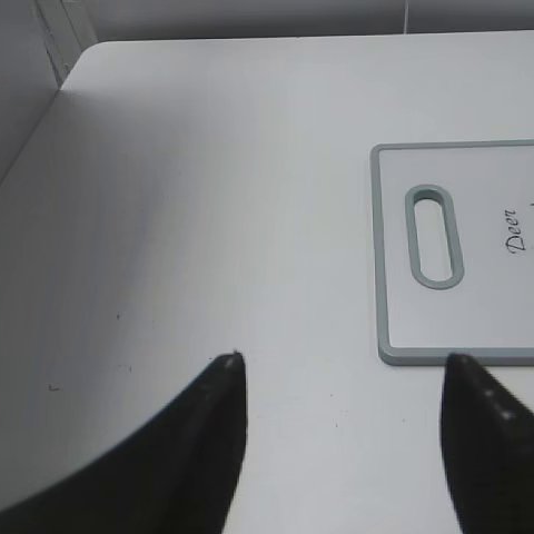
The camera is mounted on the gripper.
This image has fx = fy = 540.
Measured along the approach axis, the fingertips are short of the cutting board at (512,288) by 27.6 cm.
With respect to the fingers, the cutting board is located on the right.
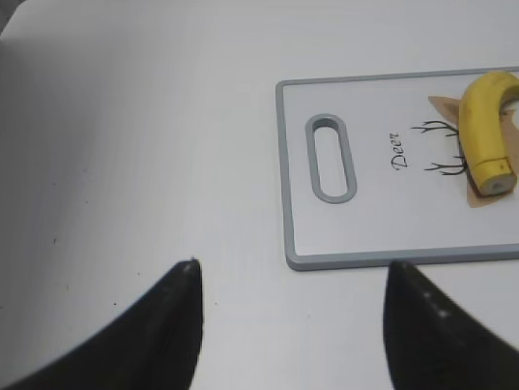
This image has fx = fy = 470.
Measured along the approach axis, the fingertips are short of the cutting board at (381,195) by 29.0 cm.
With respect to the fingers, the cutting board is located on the right.
